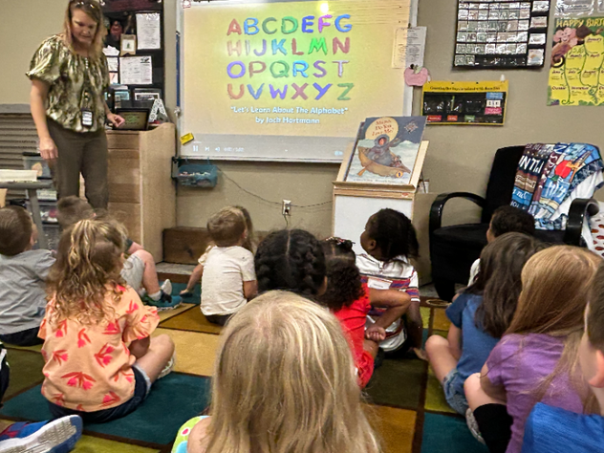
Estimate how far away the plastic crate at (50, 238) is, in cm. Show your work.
Edges: (50, 222), (50, 249)
Actual span ≈ 19.0 cm
Span in the image = 249 - 222 = 27 px
Focal length ≈ 470 px
Distance = focal length * actual span / span in the image = 470 * 19.0 / 27 = 330.7 cm
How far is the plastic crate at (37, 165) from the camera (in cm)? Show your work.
Edges: (23, 167), (49, 167)
Actual span ≈ 19.0 cm
Span in the image = 49 - 23 = 26 px
Distance = focal length * actual span / span in the image = 470 * 19.0 / 26 = 343.5 cm
